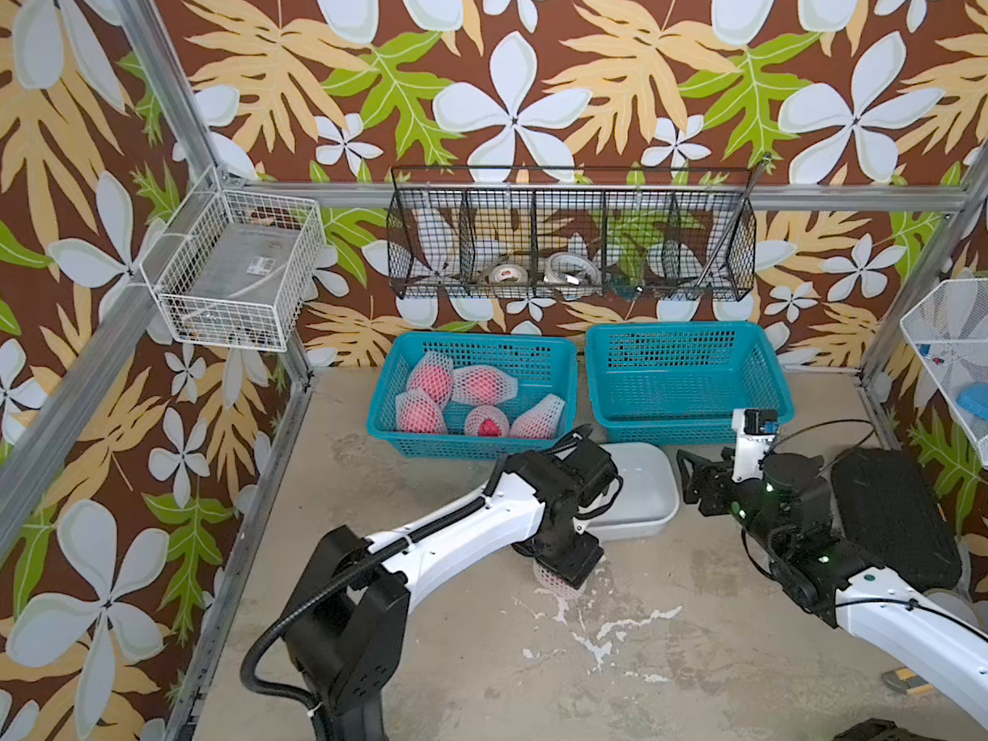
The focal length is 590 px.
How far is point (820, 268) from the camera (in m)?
1.09
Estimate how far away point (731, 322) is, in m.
1.19
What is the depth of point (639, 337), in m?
1.18
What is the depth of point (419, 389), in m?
1.10
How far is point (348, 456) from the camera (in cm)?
109.8
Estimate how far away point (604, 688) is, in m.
0.84
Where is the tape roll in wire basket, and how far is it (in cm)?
(503, 273), 98.0 cm
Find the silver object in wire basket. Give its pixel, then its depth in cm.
(571, 267), 100.8 cm
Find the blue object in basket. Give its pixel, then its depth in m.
(987, 402), 0.804 m
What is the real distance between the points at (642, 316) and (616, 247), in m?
0.19
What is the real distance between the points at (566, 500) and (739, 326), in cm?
73.0
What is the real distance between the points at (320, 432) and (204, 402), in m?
0.23
